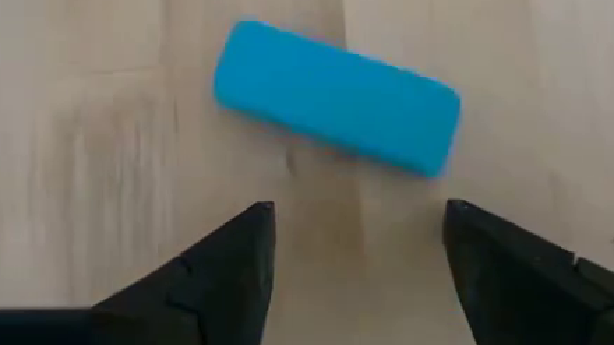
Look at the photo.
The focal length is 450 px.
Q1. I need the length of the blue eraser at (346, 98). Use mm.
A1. 57 mm

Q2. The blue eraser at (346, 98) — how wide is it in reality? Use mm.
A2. 21 mm

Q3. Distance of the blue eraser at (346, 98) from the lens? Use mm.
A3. 105 mm

